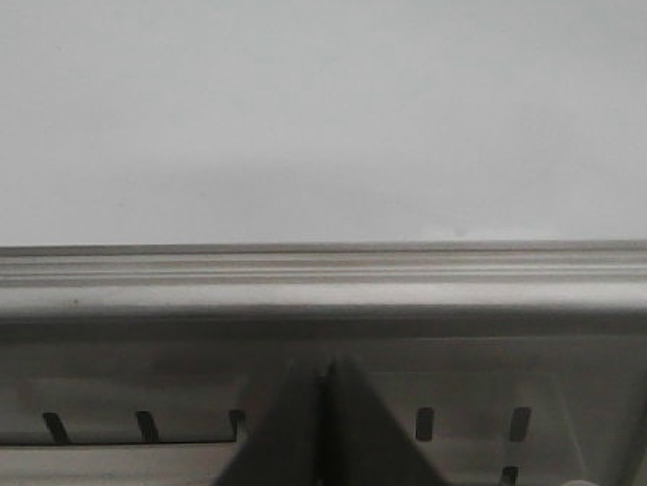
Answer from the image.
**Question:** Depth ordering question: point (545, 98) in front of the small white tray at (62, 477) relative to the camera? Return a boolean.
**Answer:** True

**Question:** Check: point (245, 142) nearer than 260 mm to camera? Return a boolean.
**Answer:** True

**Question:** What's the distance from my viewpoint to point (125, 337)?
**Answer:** 23.2 cm.

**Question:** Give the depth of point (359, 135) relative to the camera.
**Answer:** 20.3 cm.

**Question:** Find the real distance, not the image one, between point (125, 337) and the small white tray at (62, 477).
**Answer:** 13.3 cm.

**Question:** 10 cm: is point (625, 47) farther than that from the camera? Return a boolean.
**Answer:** True

